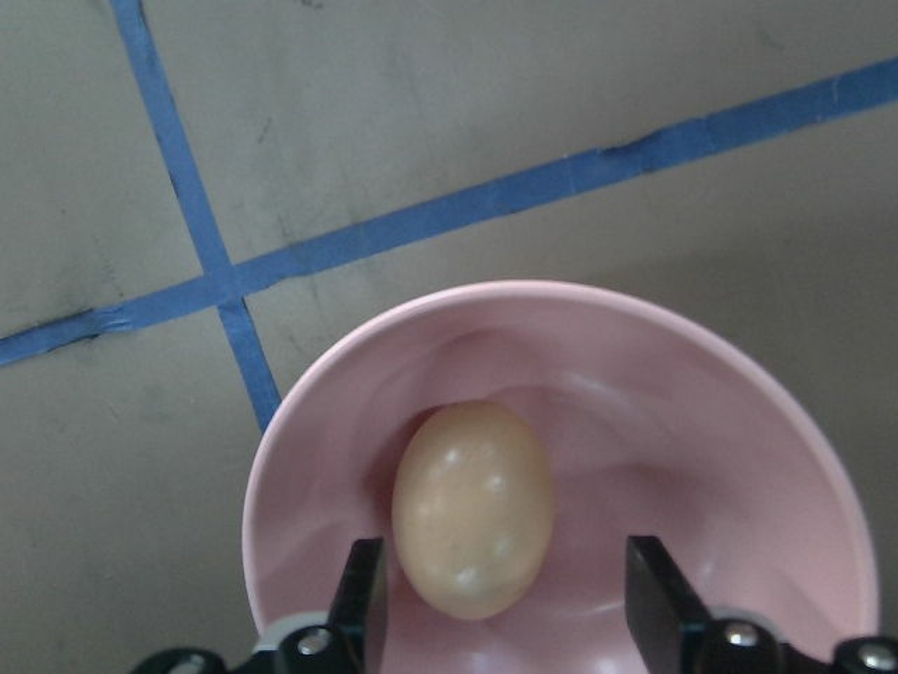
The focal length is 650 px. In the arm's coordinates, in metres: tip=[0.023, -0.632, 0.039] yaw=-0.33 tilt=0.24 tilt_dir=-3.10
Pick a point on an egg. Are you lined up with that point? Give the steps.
Egg: pixel (472, 490)
Going straight down, the gripper lands at: (503, 569)
Error right in the image ≈ -0.009 m
Error up in the image ≈ 0.019 m
Image right, in the arm's axes = (cos(yaw), sin(yaw)) = (cos(-0.33), sin(-0.33)) = (0.946, -0.324)
Image up, in the arm's axes = (-sin(yaw), cos(yaw)) = (0.324, 0.946)
Move = error right * image right + error up * image up = -0.009 * (0.946, -0.324) + 0.019 * (0.324, 0.946) = (-0.002, 0.021) m
New position = tip + move = (0.023, -0.632) + (-0.002, 0.021) = (0.021, -0.611) m
Length of the move = sqrt((-0.002)^2 + 0.021^2) = 0.021 m
Lined up (within 0.02 m)? 0.021 >= 0.02, so no
